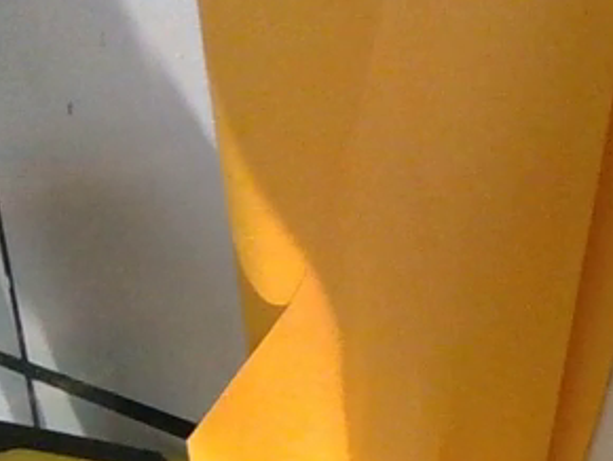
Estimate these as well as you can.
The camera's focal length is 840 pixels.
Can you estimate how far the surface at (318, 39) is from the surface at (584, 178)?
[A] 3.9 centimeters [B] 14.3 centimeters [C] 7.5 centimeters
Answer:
[A]
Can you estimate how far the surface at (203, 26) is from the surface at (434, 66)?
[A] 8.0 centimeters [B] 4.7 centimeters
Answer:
[B]
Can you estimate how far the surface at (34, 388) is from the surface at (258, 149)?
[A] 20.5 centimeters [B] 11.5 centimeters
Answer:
[B]
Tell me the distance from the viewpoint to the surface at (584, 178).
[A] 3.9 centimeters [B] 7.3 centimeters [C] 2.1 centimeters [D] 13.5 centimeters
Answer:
[B]
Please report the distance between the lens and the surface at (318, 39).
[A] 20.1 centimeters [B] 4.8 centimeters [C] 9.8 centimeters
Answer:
[C]
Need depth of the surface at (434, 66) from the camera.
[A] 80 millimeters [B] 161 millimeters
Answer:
[A]
